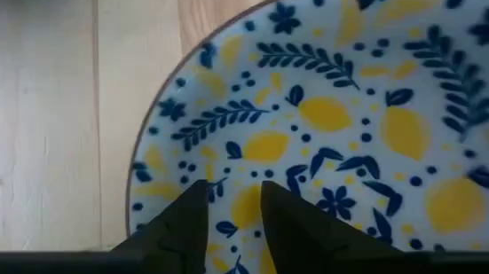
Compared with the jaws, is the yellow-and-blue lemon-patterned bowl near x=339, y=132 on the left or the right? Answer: right
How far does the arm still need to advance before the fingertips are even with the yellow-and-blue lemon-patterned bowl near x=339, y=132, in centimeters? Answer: about 1.4 cm
